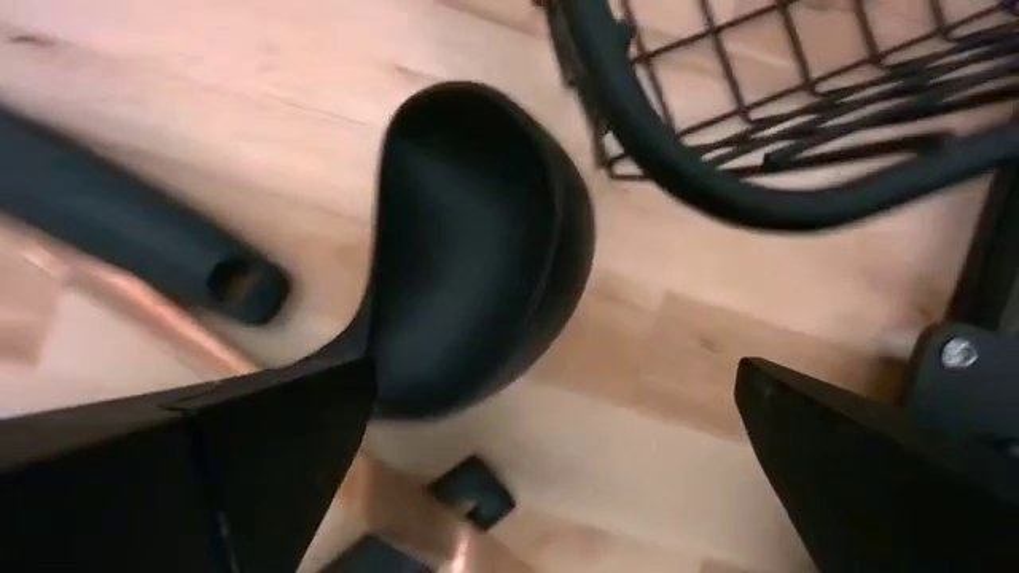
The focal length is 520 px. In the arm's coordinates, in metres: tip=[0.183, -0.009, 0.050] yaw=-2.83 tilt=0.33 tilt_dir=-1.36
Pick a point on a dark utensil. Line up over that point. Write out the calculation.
Dark utensil: pixel (69, 193)
Spot straight below the gripper: (535, 338)
Gap right in the image ≈ -0.134 m
Gap up in the image ≈ 0.044 m
Image right, in the arm's axes = (cos(yaw), sin(yaw)) = (cos(-2.83), sin(-2.83)) = (-0.952, -0.307)
Image up, in the arm's axes = (-sin(yaw), cos(yaw)) = (0.307, -0.952)
Move = gap right × image right + gap up × image up = -0.134 × (-0.952, -0.307) + 0.044 × (0.307, -0.952) = (0.141, -0.001) m
New position = tip + move = (0.183, -0.009) + (0.141, -0.001) = (0.324, -0.010) m
Distance to move = √(0.141² + (-0.001)²) = 0.141 m
Lined up to begin with (within 0.02 m)? 0.141 ≥ 0.02, so no
